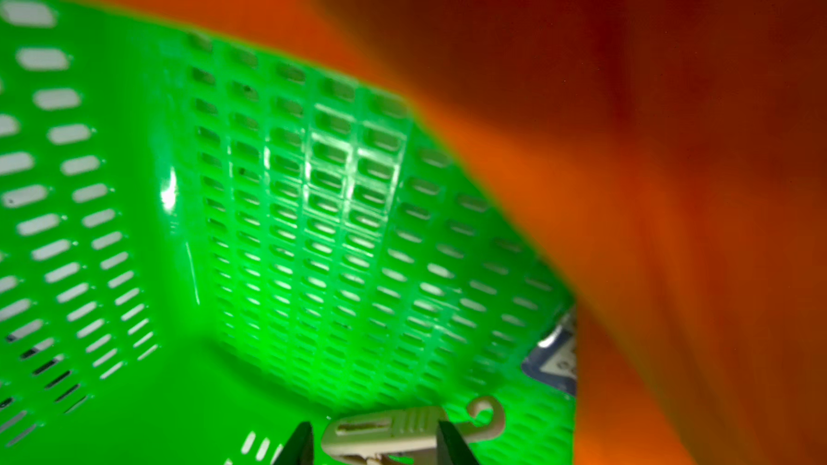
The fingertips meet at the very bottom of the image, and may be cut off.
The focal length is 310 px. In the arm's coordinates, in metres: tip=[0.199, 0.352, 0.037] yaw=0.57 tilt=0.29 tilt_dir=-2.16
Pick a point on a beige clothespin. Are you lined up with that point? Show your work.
Beige clothespin: pixel (387, 432)
Going straight down, the gripper lands at: (393, 376)
Gap right in the picture ≈ 0.001 m
Gap up in the picture ≈ -0.017 m
Picture right, in the arm's axes = (cos(yaw), sin(yaw)) = (cos(0.57), sin(0.57)) = (0.842, 0.540)
Picture up, in the arm's axes = (-sin(yaw), cos(yaw)) = (-0.540, 0.842)
Move = gap right × picture right + gap up × picture up = 0.001 × (0.842, 0.540) + (-0.017) × (-0.540, 0.842) = (0.010, -0.014) m
New position = tip + move = (0.199, 0.352) + (0.010, -0.014) = (0.209, 0.338) m
Length of the move = √(0.010² + (-0.014)²) = 0.017 m
Lined up (within 0.02 m)? 0.017 < 0.02, so yes
